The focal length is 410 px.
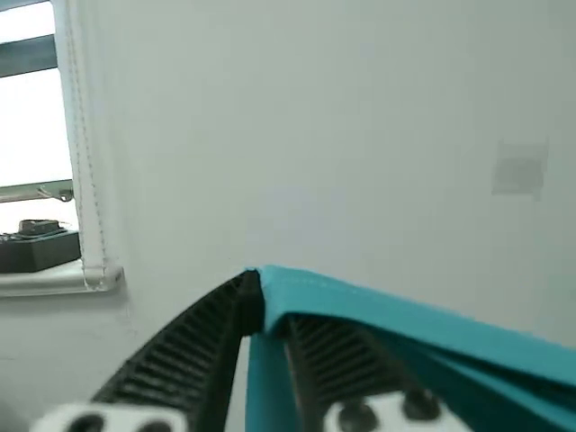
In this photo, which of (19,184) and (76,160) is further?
(19,184)

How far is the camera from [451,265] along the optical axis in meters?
0.52

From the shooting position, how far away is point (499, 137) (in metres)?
0.50

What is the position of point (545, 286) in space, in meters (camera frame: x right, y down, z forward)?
(0.323, 0.087, 0.508)

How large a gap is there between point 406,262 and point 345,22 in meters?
0.31

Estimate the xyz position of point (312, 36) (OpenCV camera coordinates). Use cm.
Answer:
(3.2, -22.5, 50.9)

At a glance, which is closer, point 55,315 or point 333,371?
point 333,371

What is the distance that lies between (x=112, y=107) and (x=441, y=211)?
45.5 centimetres

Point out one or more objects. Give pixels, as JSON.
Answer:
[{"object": "teal shirt", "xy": [405, 324]}]

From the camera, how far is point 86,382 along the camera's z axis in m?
0.61

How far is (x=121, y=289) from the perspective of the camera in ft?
1.92

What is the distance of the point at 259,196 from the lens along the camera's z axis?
0.54 metres

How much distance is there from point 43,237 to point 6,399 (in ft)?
0.88

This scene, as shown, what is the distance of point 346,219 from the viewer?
0.53 meters

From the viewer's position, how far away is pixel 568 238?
1.642 feet

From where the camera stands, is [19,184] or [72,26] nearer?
[72,26]

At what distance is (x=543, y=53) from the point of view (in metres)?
0.48

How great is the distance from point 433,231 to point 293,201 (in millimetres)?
183
